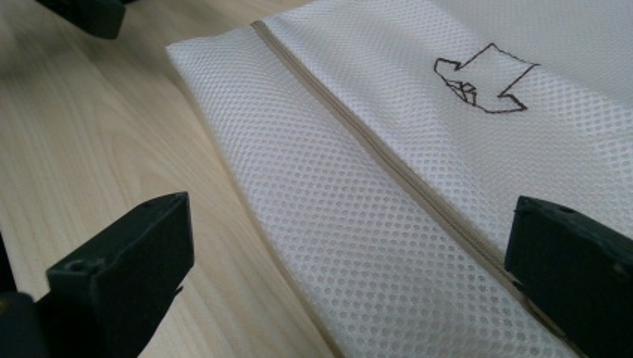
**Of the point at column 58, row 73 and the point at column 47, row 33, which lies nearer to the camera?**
The point at column 58, row 73.

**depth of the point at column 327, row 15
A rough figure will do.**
26 centimeters.

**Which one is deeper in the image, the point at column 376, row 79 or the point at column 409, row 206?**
The point at column 376, row 79.

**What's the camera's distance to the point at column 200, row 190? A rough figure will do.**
17 centimeters.

